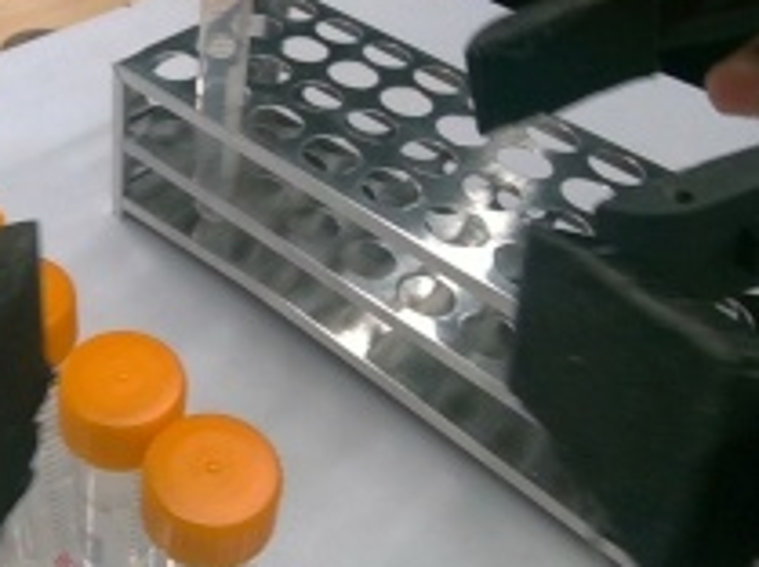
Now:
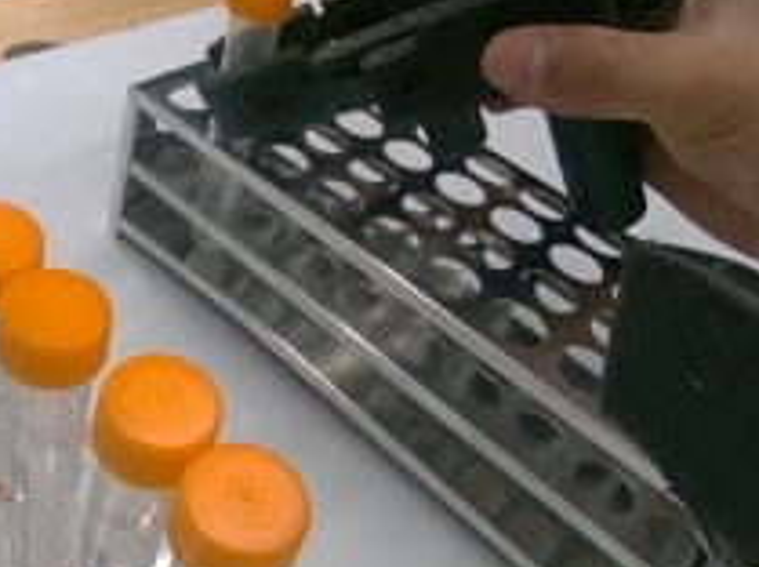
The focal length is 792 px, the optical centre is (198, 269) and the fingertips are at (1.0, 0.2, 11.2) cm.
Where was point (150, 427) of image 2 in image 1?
[110, 407]
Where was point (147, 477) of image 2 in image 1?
[113, 459]
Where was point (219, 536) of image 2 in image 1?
[188, 512]
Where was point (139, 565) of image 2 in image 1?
[136, 545]
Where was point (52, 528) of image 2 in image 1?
[58, 514]
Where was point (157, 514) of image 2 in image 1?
[136, 494]
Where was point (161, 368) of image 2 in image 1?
[121, 346]
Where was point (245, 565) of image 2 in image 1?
[217, 538]
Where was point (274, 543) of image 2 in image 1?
[244, 513]
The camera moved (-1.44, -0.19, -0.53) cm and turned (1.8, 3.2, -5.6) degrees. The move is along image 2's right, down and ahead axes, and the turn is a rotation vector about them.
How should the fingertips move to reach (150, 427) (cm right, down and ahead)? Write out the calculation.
In image 1: (110, 407)
Lens distortion: small
Without the rotation = (110, 407) rotated by (-1.8, -3.2, 5.6) degrees = (50, 422)
Shift in x = 50 - 150 = -100 px
Pixels from centre = 50 - 198 = -148 px
Depth = (focal length * move right - pixels from centre * move ahead) / shift = (792 * (-1.44) - (-148) * (-0.53)) / (-100) = (-1140.48 - 78.44) / (-100) = -1218.92 / (-100) = 12.2 cm
Right of the camera = (x - centre x) * depth / focal length = (150 - 198) * 12.2 / 792 = -0.7 cm
Down from the camera = (y - centre y) * depth / focal length = (427 - 269) * 12.2 / 792 = 2.4 cm
Offset = (right, down, depth) - fingertips = (-0.7, 2.4, 12.2) - (1.0, 0.2, 11.2) = (-1.7, 2.2, 1.0) cm
Would closing now pinch that exact spot? no
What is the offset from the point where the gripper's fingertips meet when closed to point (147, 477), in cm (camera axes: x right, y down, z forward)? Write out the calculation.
In image 1: (113, 459)
Lens distortion: small
Without the rotation = (113, 459) rotated by (-1.8, -3.2, 5.6) degrees = (47, 476)
Shift in x = 47 - 147 = -100 px
Pixels from centre = 47 - 198 = -151 px
Depth = (focal length * move right - pixels from centre * move ahead) / shift = (792 * (-1.44) - (-151) * (-0.53)) / (-100) = (-1140.48 - 80.03) / (-100) = -1220.51 / (-100) = 12.2 cm
Right of the camera = (x - centre x) * depth / focal length = (147 - 198) * 12.2 / 792 = -0.8 cm
Down from the camera = (y - centre y) * depth / focal length = (477 - 269) * 12.2 / 792 = 3.2 cm
Offset = (right, down, depth) - fingertips = (-0.8, 3.2, 12.2) - (1.0, 0.2, 11.2) = (-1.8, 3.0, 1.0) cm
Would closing now pinch that exact spot? no
